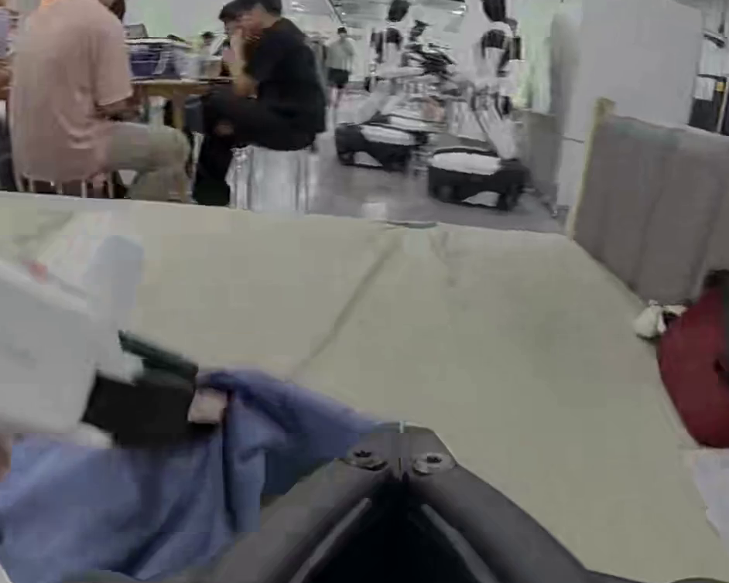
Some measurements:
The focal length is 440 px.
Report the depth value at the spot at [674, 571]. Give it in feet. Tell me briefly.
0.9 feet.
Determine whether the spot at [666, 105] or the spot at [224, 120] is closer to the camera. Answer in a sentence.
The spot at [224, 120] is the nearer one.
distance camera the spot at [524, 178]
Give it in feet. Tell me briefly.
Depth: 9.2 feet.
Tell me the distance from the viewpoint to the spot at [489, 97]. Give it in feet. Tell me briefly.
Estimated at 8.9 feet.
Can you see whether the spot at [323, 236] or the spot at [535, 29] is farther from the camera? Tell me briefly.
Probably the spot at [535, 29].
